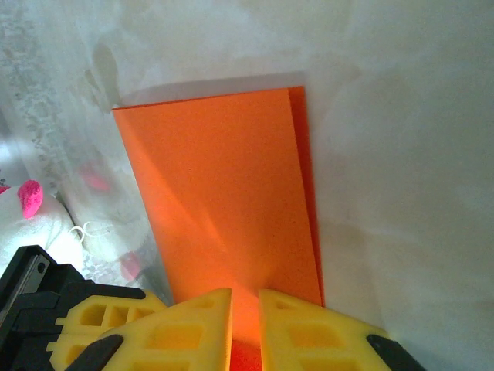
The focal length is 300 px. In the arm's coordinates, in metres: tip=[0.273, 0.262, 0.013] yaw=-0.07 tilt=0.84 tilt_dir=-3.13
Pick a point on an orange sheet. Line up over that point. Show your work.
Orange sheet: at (221, 166)
Going straight down, the gripper lands at: (258, 296)
Error right in the image ~ -0.014 m
Error up in the image ~ 0.041 m
Image right, in the arm's axes = (cos(yaw), sin(yaw)) = (cos(-0.07), sin(-0.07)) = (0.998, -0.070)
Image up, in the arm's axes = (-sin(yaw), cos(yaw)) = (0.070, 0.998)
Move = error right * image right + error up * image up = -0.014 * (0.998, -0.070) + 0.041 * (0.070, 0.998) = (-0.011, 0.042) m
Target = tip + move = (0.273, 0.262) + (-0.011, 0.042) = (0.262, 0.304) m
Length of the move = sqrt((-0.011)**2 + 0.042**2) = 0.043 m
Lined up before moving (within 0.02 m)? 0.043 >= 0.02, so no
